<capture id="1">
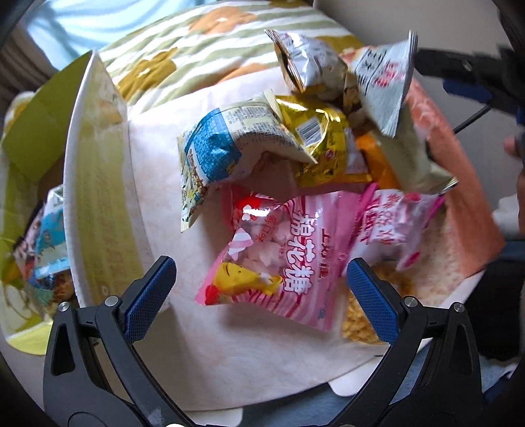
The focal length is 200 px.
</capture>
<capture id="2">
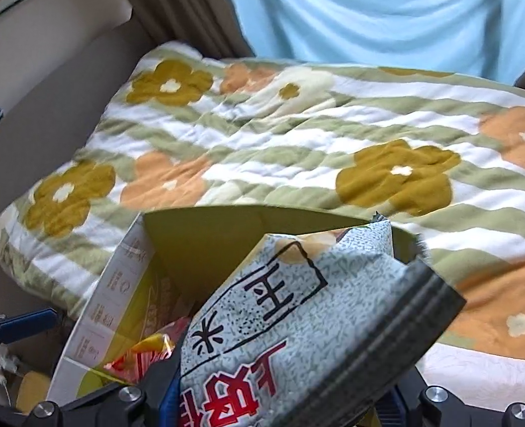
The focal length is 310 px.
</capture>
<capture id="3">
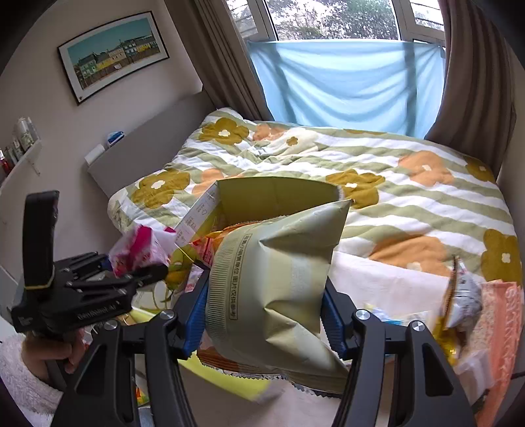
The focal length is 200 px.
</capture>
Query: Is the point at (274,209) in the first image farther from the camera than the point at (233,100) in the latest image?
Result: no
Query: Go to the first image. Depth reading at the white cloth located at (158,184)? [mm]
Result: 218 millimeters
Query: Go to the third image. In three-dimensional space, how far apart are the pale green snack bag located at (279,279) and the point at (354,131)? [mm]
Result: 1108 millimeters
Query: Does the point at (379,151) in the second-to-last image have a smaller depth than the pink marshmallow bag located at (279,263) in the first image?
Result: no
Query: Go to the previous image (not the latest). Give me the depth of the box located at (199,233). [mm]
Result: 263 millimeters
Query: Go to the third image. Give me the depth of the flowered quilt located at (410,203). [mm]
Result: 565 millimeters
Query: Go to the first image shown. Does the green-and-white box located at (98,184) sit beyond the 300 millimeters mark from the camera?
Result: no
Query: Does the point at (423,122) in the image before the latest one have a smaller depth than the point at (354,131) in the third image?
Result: yes
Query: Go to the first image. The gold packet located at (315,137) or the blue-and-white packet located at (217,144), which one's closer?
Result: the blue-and-white packet
